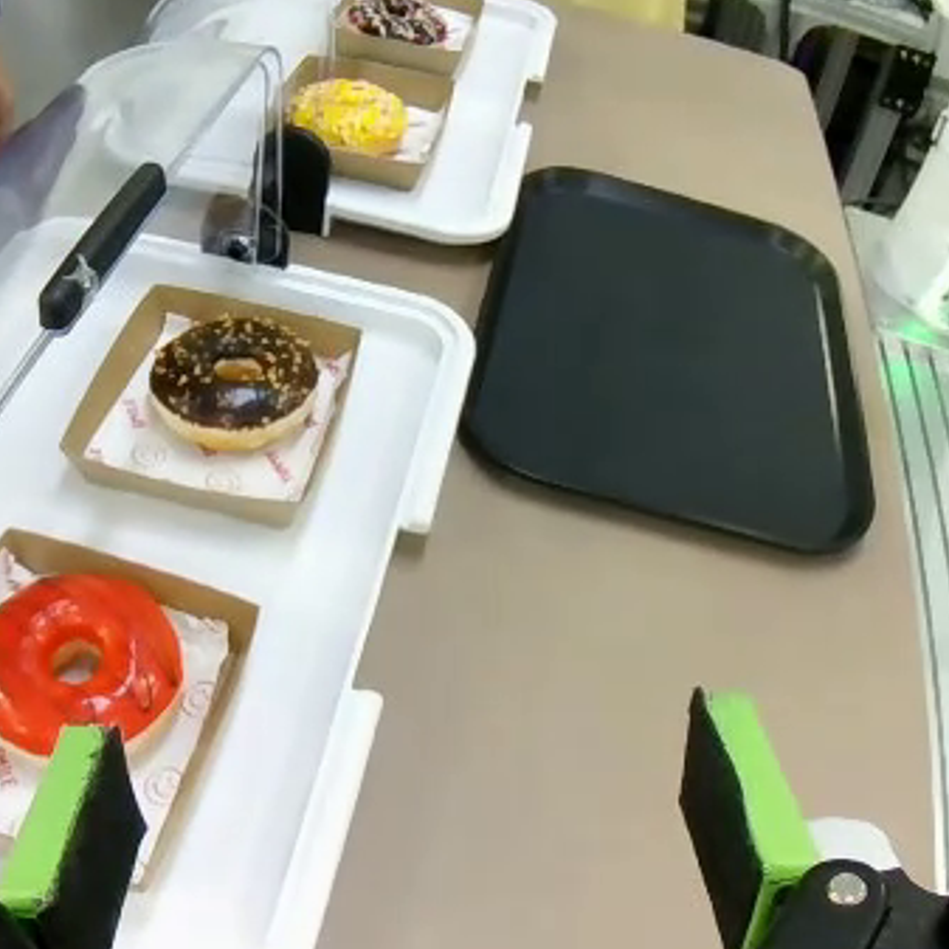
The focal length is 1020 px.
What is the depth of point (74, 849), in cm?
11.2
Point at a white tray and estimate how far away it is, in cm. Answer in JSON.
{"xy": [221, 933], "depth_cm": 37.5}
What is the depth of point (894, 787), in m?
0.443
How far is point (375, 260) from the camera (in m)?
0.697
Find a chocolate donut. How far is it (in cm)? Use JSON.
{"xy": [406, 18], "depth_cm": 90.7}
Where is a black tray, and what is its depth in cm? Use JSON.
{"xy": [663, 370], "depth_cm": 64.5}
